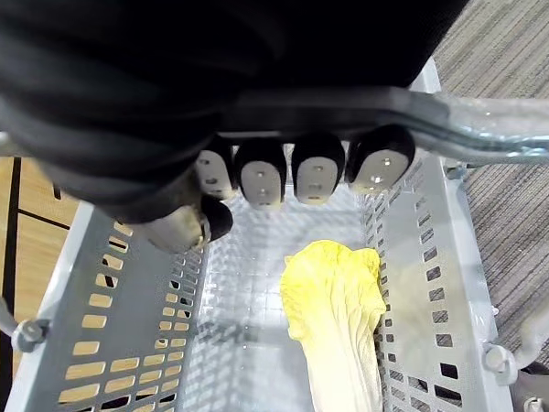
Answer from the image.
Which is at less depth: the grey plastic basket at pixel (99, 293) or the yellow napa cabbage at pixel (337, 321)? Reply in plain English.
Comparing the grey plastic basket at pixel (99, 293) with the yellow napa cabbage at pixel (337, 321), the nearer to the camera is the grey plastic basket.
From the camera, how far is the spot at pixel (487, 381)? Round it. Reply in plain English.
From the viewpoint of this photo, the spot at pixel (487, 381) is 12 cm away.
Find the distance between the spot at pixel (166, 229) and the camera. Round it. Reply in plain English.
The estimated depth of the spot at pixel (166, 229) from the camera is 8 cm.
Can you estimate how far the grey plastic basket at pixel (99, 293) is from the spot at pixel (167, 243)? Round it. Reply in plain English.
The distance of the spot at pixel (167, 243) from the grey plastic basket at pixel (99, 293) is about 13 cm.
The spot at pixel (167, 243) or the spot at pixel (37, 319), which one's closer? Reply in plain English.
Between the spot at pixel (37, 319) and the spot at pixel (167, 243), the lens is nearest to the spot at pixel (167, 243).
which is nearer, the spot at pixel (459, 285) or the spot at pixel (97, 217)
Reply in plain English.
In the depth comparison of the spot at pixel (459, 285) and the spot at pixel (97, 217), the closer one is the spot at pixel (459, 285).
What's the z-distance of the spot at pixel (107, 270) from the camera? Round it. Reply in plain English.
Seen from the camera, the spot at pixel (107, 270) lies at a depth of 18 cm.
What distance is there between the spot at pixel (107, 270) and the yellow napa cabbage at pixel (337, 321)? Round it. Reply in plain English.
The vector from the spot at pixel (107, 270) to the yellow napa cabbage at pixel (337, 321) has a length of 19 cm.
